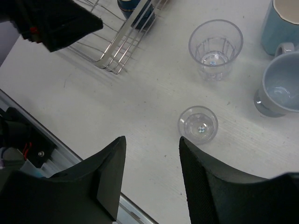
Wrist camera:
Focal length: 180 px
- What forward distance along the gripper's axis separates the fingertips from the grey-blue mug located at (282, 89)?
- 15.1 cm.
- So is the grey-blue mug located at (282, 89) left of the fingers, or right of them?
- Right.
